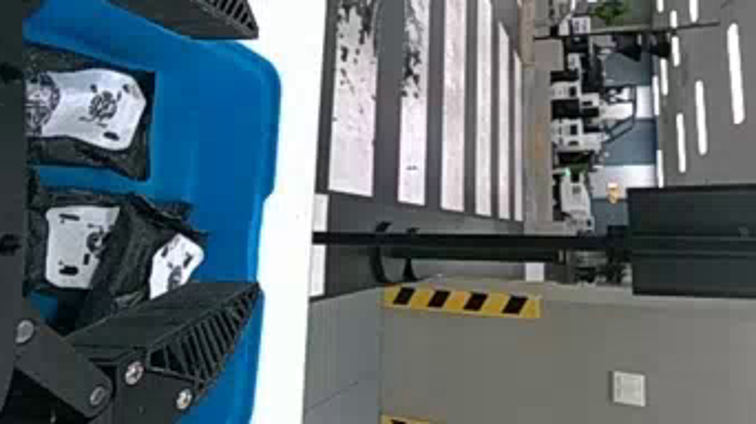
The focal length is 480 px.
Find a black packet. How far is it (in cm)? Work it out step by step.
Position in the image: (89, 98)
Edges: (78, 165), (95, 60)
Size in the image = √((95 − 78)² + (165 − 60)²) = 106 px
Real size ≈ 7.3 cm
Depth = focal length × real size / size in the image = 480 × 7.3 / 106 = 33.1 cm
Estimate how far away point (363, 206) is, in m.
2.31
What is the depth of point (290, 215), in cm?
57.4
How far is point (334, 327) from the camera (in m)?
2.01
